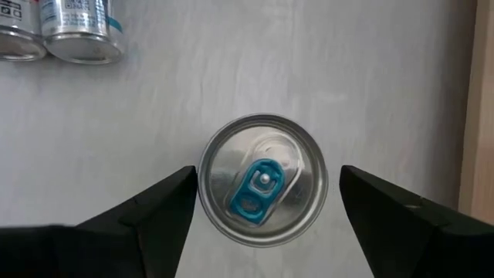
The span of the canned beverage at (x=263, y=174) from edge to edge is 52 millimeters.
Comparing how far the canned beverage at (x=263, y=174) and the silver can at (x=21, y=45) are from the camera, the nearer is the canned beverage.
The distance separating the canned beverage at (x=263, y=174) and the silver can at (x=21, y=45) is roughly 199 millimeters.
